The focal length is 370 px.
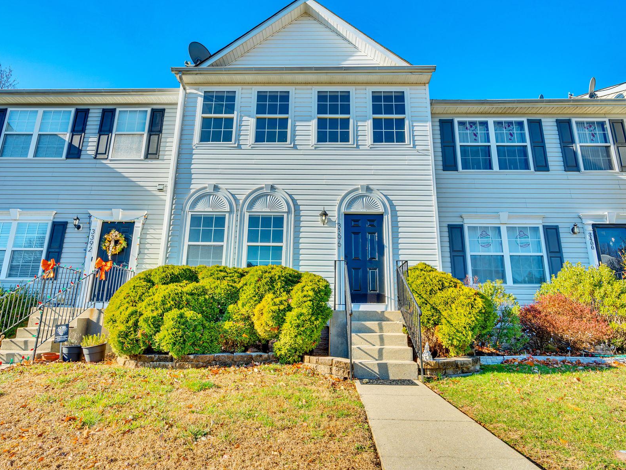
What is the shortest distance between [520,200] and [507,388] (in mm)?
6364

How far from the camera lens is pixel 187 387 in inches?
190

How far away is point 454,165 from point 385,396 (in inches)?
291

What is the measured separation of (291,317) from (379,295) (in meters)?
3.13

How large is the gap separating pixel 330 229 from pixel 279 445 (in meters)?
6.12

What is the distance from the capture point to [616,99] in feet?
33.5

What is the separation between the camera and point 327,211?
29.7 ft

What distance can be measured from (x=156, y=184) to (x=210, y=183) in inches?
69.1

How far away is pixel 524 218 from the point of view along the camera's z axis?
386 inches

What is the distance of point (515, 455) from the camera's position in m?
3.06

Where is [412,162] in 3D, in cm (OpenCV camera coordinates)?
(253, -184, 935)

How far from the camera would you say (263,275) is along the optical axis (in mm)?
6674

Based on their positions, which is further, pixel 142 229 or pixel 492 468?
pixel 142 229

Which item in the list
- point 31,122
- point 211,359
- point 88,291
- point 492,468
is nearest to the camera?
point 492,468

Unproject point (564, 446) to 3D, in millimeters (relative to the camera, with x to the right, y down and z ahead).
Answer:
(2267, 1909, 3290)

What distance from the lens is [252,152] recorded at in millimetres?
9535

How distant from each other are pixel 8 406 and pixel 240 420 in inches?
106

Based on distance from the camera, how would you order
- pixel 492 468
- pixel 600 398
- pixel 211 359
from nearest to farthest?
pixel 492 468 → pixel 600 398 → pixel 211 359

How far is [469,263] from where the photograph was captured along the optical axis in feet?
31.3

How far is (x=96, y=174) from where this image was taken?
10069mm

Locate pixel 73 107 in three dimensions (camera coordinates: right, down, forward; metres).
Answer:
(-6.84, -3.66, 10.63)
